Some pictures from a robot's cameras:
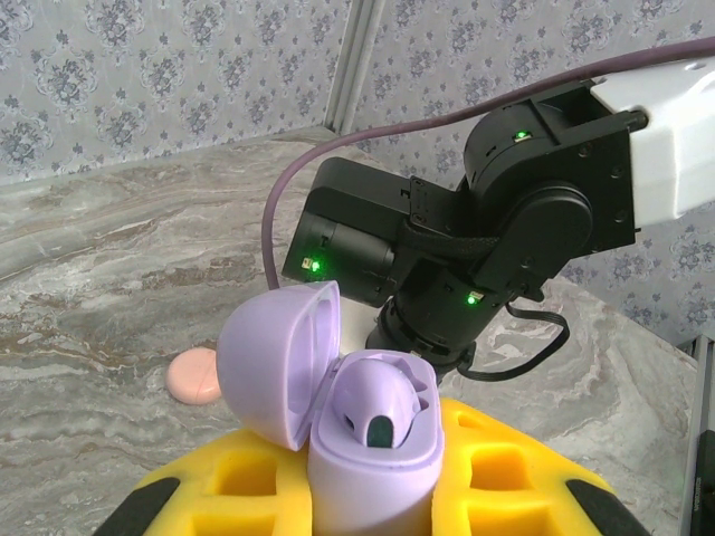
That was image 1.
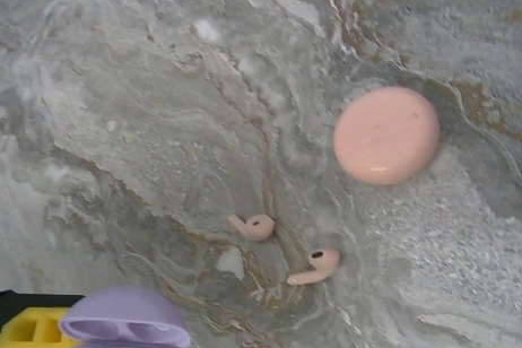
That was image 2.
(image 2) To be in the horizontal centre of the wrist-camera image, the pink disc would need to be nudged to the left.
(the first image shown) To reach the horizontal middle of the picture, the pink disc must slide right.
